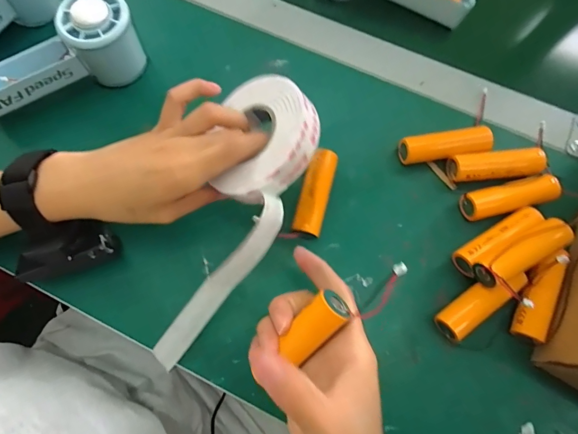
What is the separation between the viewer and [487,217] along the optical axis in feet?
1.02

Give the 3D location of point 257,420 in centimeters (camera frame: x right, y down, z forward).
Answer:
(-3.9, 24.6, 45.0)

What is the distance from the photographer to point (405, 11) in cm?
38.8

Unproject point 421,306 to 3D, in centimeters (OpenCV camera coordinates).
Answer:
(10.3, 7.0, 30.0)

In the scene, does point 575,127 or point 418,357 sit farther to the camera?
point 575,127

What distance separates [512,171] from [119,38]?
0.33m

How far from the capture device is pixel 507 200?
0.31 meters

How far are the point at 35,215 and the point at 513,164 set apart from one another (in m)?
0.36

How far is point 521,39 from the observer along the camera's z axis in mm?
622

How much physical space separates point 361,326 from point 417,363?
0.10 m

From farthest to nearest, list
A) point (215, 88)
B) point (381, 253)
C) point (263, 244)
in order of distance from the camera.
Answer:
1. point (381, 253)
2. point (215, 88)
3. point (263, 244)

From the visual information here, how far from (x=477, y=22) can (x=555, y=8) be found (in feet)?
0.33

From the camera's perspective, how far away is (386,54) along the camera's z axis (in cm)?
36.1

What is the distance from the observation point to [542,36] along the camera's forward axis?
1.992ft

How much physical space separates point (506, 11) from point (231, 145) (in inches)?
23.21

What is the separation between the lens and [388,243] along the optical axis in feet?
1.02

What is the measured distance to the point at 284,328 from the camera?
0.721 ft

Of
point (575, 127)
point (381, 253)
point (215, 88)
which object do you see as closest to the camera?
point (215, 88)

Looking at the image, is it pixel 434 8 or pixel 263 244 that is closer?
pixel 263 244

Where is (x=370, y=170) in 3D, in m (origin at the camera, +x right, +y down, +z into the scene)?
(0.069, -0.040, 0.326)

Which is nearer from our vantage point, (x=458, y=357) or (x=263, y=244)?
(x=263, y=244)

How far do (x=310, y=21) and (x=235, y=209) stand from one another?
20.9 centimetres

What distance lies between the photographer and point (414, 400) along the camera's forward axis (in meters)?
0.28
